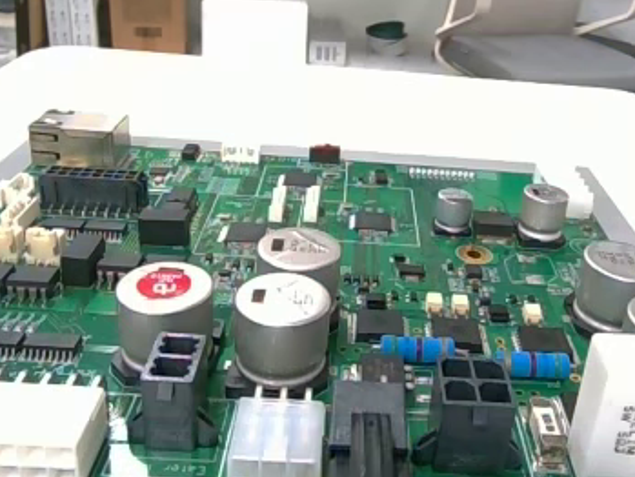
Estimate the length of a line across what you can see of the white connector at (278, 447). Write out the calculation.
Real size ≈ 1.5 cm
Endpoints: (229, 445), (323, 450)
Apparent size = √((323 - 229)² + (450 - 445)²) = 94 px
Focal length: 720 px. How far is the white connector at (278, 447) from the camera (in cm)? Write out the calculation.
Depth = focal length × real size / apparent size = 720 × 1.5 / 94 = 11.5 cm
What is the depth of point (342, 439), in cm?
11.5
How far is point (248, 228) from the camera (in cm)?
19.4
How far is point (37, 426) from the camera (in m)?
0.113
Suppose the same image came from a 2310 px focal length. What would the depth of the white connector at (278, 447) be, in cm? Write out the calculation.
Depth = focal length × real size / apparent size = 2310 × 1.5 / 94 = 36.9 cm
